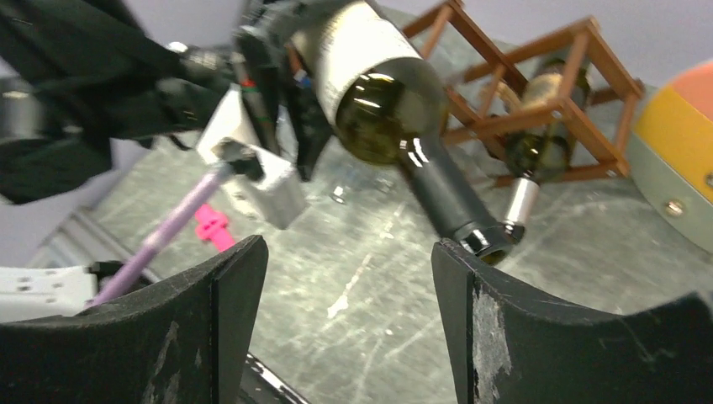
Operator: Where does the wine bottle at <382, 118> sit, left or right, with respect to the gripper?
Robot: right
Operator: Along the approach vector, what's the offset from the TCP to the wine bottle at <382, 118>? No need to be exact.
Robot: approximately 0.09 m
